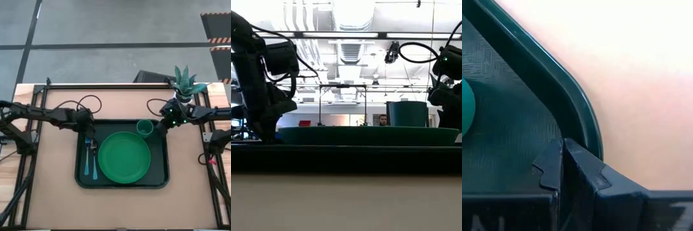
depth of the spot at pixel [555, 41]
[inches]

5.7 inches

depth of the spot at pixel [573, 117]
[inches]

5.1 inches

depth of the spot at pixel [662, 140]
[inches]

5.0 inches

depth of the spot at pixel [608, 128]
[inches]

5.2 inches

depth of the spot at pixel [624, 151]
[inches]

5.0 inches

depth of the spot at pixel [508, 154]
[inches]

5.2 inches

